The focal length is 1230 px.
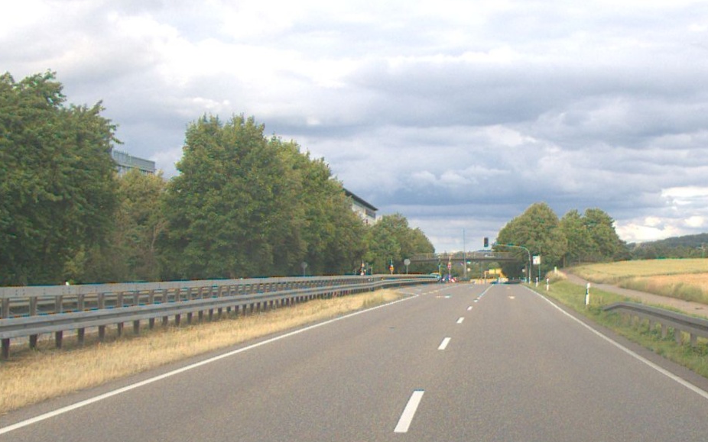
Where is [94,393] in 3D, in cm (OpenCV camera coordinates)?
(-307, 196, 1500)

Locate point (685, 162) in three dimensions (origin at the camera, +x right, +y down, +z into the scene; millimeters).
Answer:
(5312, -914, 19450)

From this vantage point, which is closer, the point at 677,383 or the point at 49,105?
the point at 677,383

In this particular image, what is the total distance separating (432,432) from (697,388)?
5.37 m

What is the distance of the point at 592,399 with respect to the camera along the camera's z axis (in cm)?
1409

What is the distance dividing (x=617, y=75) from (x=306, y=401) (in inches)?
323

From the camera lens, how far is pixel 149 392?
49.0 feet

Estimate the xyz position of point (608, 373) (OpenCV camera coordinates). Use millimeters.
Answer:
(3686, 2115, 17588)

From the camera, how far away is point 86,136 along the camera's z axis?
56136 mm

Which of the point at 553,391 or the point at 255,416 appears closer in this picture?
the point at 255,416

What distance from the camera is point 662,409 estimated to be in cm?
1311

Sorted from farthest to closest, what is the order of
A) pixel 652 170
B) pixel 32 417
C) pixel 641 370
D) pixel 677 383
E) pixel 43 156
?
pixel 43 156 > pixel 652 170 > pixel 641 370 > pixel 677 383 > pixel 32 417

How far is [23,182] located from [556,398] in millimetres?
40890

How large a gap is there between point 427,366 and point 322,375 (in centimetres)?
224

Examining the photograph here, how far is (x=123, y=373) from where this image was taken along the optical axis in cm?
1708

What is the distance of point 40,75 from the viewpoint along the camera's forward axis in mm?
55567

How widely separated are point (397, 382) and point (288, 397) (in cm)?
224

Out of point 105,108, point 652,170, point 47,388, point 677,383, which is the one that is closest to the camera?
point 47,388

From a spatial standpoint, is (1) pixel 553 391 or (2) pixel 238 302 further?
(2) pixel 238 302

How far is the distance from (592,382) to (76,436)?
7.54 meters

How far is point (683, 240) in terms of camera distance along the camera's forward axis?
1943 centimetres

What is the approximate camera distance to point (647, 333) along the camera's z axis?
2811cm

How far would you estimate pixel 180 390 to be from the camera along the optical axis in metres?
15.2
